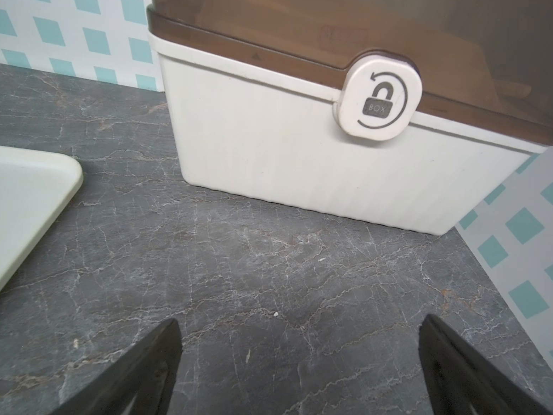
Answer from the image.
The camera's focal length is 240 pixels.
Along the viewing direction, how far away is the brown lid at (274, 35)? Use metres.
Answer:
Approximately 0.158 m
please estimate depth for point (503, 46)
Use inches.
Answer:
Approximately 5.6 in
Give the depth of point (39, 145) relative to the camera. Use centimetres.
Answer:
Approximately 27.3 cm
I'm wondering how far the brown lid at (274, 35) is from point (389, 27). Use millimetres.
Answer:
Approximately 75 mm
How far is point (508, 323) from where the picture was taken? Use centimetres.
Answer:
Approximately 21.7 cm
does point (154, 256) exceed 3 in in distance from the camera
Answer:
Yep
